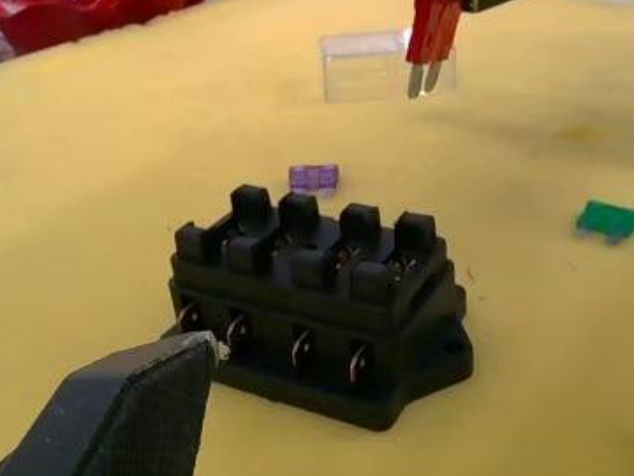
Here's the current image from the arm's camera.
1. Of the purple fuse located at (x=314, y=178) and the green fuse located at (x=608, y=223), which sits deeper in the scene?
purple fuse
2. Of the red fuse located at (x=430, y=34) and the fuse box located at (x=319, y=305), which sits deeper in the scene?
fuse box
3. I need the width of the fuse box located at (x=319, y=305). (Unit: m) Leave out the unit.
0.049
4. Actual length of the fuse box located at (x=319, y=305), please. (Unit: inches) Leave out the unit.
3.0
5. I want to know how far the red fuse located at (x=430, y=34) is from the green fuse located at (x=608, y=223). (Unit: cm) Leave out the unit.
11.9
